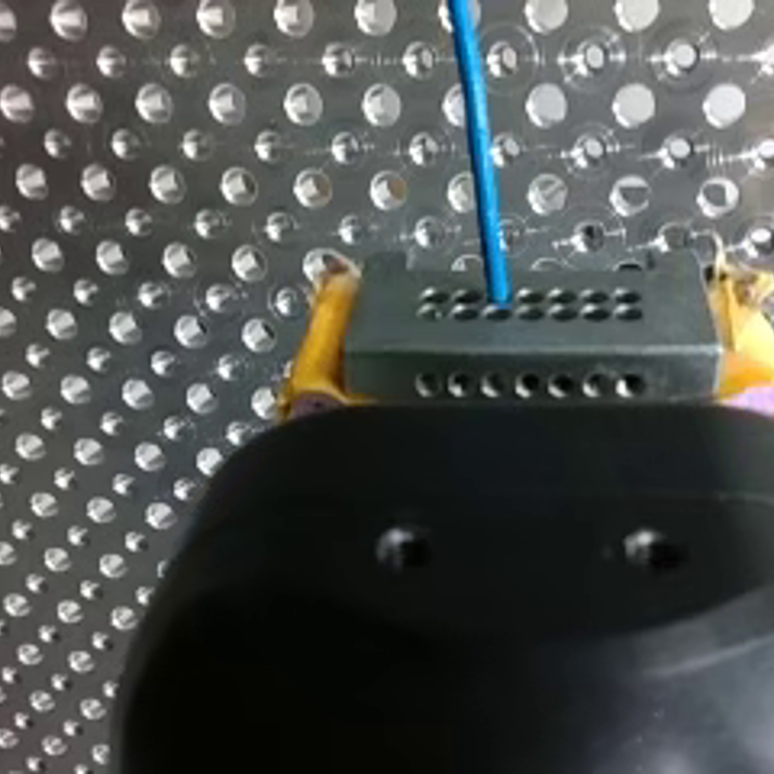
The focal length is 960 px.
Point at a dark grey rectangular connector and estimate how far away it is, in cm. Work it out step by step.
Position in the image: (601, 333)
Edges: (349, 327), (714, 327)
Size in the image = 714 - 349 = 365 px
Actual size: about 4.2 cm
Distance = focal length * actual size / size in the image = 960 * 4.2 / 365 = 11.0 cm
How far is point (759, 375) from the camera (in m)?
0.114
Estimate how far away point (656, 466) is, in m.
0.080
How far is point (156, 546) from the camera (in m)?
0.301
